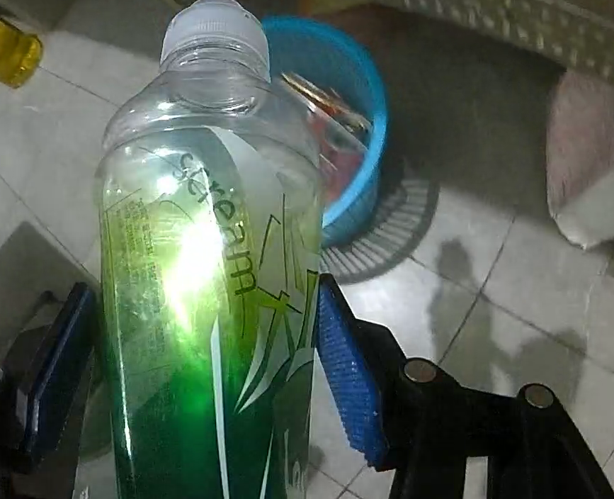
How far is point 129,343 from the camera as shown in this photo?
0.296 feet

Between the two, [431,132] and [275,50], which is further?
[431,132]

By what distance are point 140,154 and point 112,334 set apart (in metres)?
0.044

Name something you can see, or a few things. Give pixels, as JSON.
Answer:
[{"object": "clear plastic bottle", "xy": [212, 281]}, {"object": "blue trash basket", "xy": [354, 153]}]

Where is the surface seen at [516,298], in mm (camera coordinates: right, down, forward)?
(264, 68, 499)

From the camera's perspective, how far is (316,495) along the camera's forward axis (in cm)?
53.7

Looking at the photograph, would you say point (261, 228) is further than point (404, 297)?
No

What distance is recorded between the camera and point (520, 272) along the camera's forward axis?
0.502 metres

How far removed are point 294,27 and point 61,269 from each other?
0.622 meters

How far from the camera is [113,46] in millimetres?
804

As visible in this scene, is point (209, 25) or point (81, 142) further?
point (81, 142)

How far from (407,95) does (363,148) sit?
0.684 feet

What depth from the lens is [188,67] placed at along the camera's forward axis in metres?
0.115

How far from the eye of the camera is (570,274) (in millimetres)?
479

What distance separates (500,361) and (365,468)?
0.704 feet

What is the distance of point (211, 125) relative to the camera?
10.1cm

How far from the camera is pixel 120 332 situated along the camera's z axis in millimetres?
91

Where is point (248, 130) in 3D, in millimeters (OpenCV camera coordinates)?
(-14, -29, 103)
